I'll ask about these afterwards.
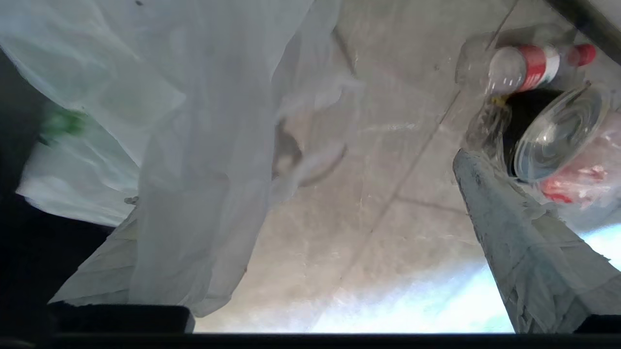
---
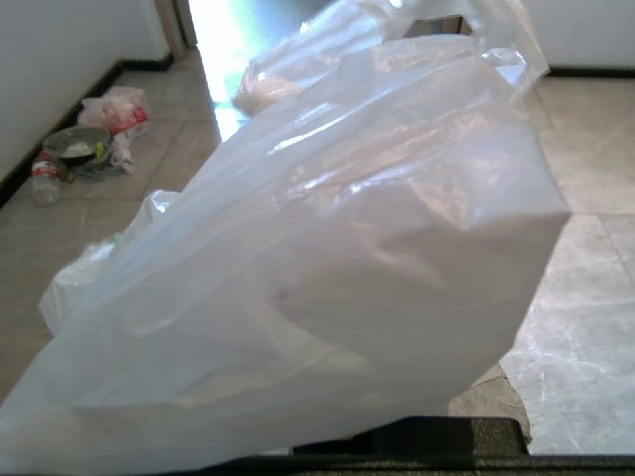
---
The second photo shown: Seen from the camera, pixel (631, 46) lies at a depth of 1464 mm.
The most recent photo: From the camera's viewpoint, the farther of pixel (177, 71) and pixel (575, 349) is pixel (177, 71).
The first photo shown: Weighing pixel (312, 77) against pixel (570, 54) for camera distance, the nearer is pixel (312, 77).
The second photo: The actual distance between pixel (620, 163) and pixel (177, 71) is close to 1595 mm.
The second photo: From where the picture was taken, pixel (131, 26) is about 1651 mm away.
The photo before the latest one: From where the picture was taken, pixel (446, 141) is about 529 mm away.
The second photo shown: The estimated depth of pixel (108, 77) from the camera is 1654 mm.
